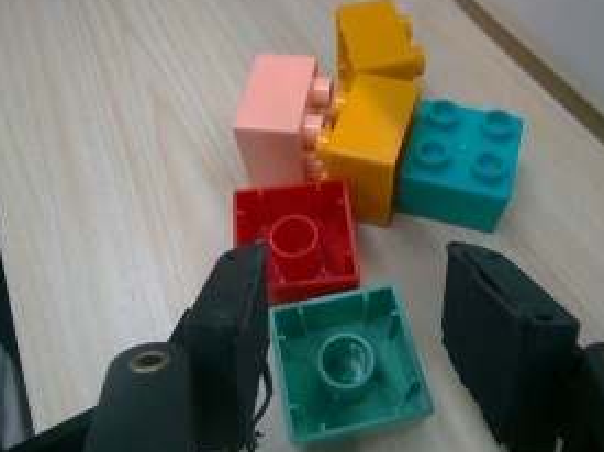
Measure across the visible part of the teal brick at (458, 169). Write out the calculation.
Physical size ≈ 3.5 cm
Opposite edges: (446, 222), (472, 111)
Size in the image = √((472 - 446)² + (222 - 111)²) = 114 px
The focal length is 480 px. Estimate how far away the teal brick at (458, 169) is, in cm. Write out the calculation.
Depth = focal length · physical size / size in the image = 480 · 3.5 / 114 = 14.7 cm
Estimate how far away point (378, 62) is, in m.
0.142
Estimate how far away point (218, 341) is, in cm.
7.1
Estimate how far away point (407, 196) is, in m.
0.144
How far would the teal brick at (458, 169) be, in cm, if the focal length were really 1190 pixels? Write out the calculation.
Depth = focal length · physical size / size in the image = 1190 · 3.5 / 114 = 36.5 cm
